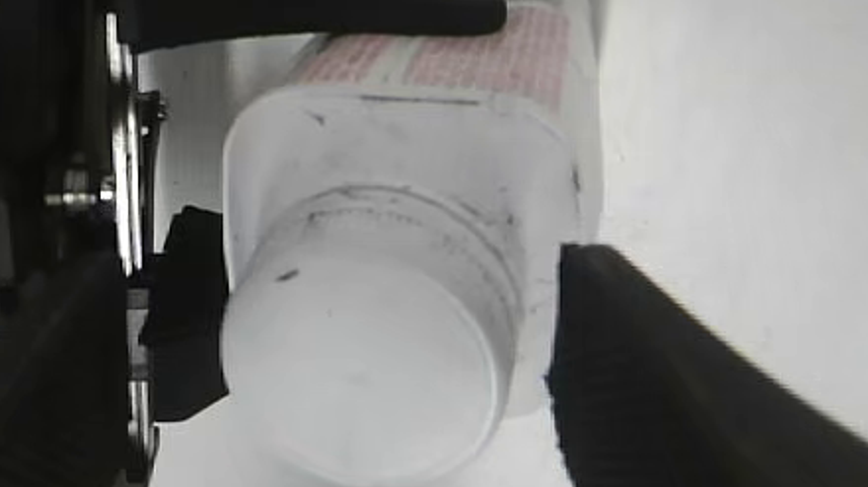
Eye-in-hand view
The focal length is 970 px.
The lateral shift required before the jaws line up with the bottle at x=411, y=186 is 0.010 meters right.
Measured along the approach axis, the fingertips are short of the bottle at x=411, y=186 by 0.020 meters.
